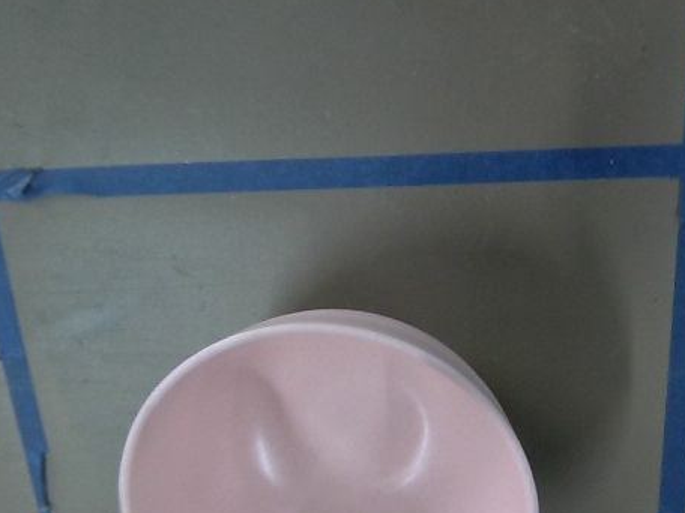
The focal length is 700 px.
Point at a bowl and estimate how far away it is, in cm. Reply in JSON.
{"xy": [332, 432], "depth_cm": 24.2}
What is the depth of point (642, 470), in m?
0.244
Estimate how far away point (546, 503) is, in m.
0.251
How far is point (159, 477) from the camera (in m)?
0.208
